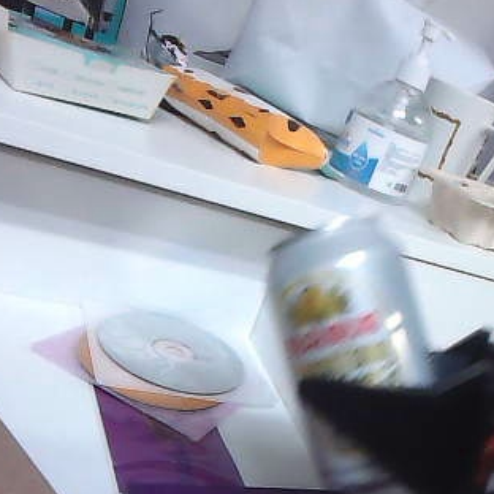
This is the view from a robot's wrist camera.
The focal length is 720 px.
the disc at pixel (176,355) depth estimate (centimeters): 57.7
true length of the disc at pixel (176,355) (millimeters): 114
